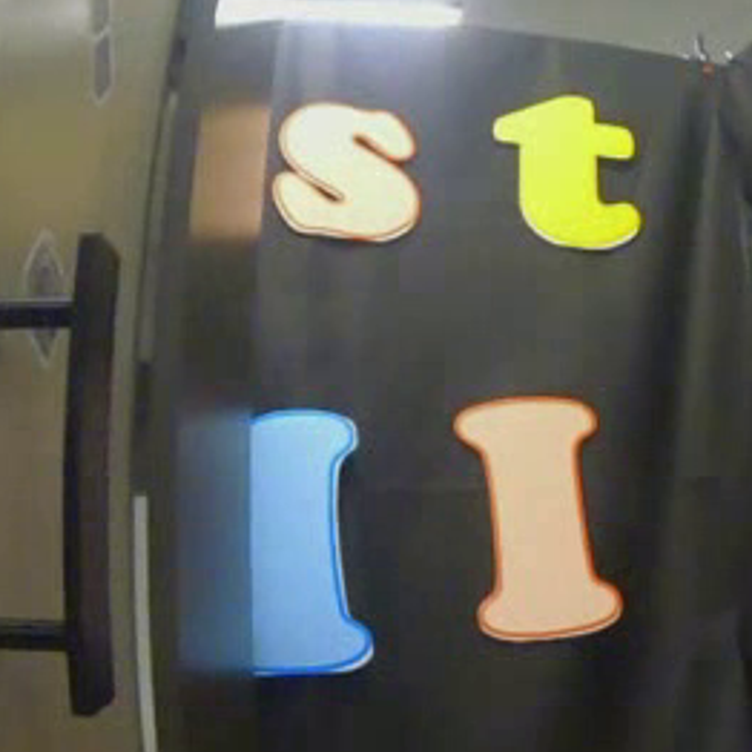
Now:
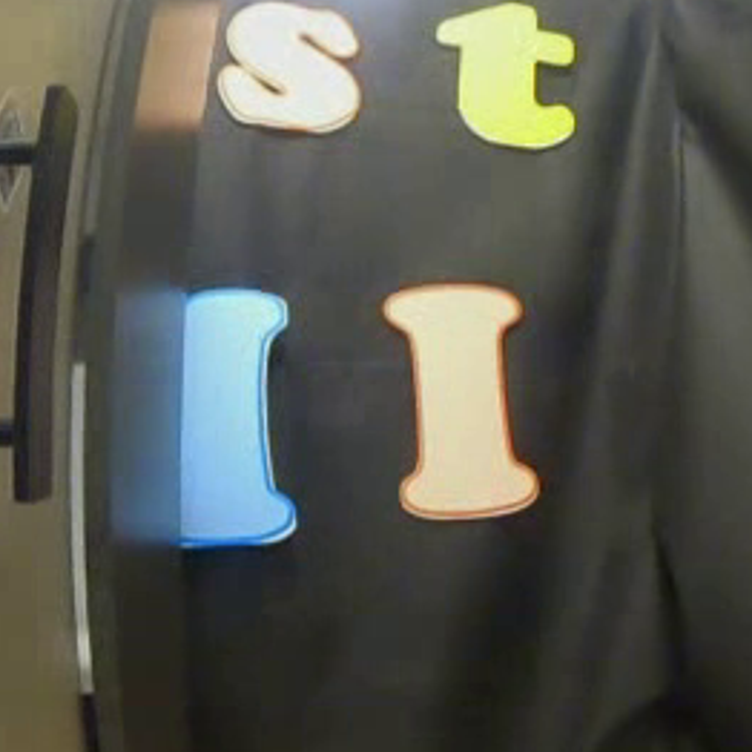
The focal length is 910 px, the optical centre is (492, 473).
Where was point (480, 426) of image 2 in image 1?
[559, 543]
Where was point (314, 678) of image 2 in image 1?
out of view
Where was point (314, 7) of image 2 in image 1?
[367, 107]
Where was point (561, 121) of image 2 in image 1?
[625, 219]
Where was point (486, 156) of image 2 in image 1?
[551, 259]
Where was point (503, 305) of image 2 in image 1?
[577, 416]
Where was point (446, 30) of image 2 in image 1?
[502, 126]
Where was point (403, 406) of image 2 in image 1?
[479, 526]
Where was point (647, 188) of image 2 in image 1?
[717, 285]
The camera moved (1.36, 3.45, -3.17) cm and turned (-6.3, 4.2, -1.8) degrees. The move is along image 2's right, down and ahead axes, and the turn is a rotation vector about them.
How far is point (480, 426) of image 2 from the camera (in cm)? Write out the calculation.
Match in image 1: (559, 543)
Lens distortion: too large to triangulate
Depth by eye: about 108.6 cm
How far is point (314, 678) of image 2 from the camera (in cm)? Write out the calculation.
Match in image 1: out of view, so can't triangulate
Depth by eye: about 98.9 cm
